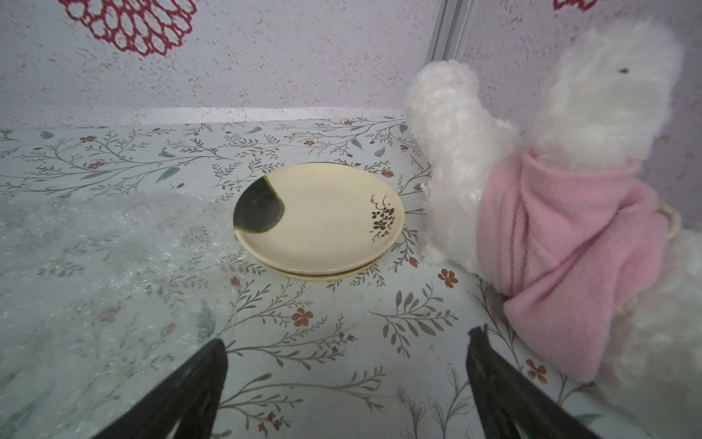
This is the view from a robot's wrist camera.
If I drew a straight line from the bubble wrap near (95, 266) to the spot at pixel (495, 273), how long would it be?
31.5 cm
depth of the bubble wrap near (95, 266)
20.5 cm
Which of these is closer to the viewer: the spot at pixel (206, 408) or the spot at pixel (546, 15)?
the spot at pixel (206, 408)
